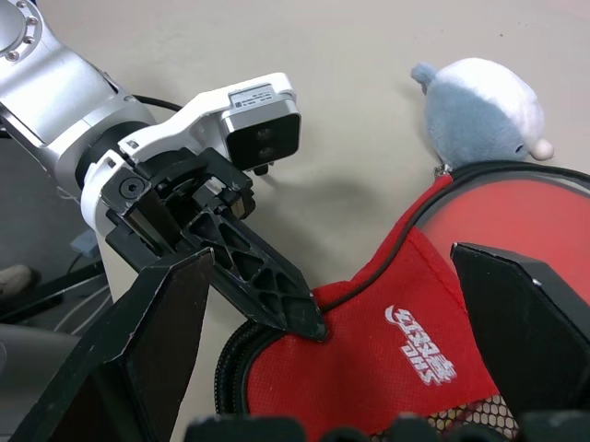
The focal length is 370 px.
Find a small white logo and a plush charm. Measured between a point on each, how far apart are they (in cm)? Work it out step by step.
Small white logo: at (433, 367), depth ≈ 15.3 cm
Plush charm: at (484, 114), depth ≈ 20.6 cm
Gap across the image ≈ 13.3 cm
Depth gap = 20.6 - 15.3 = 5.3 cm
Straight-line distance = √(gap across the image² + depth gap²) = √(13.3² + 5.3²) = 14.3 cm
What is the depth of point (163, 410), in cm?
6.8
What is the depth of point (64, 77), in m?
0.161
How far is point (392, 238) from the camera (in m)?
0.198
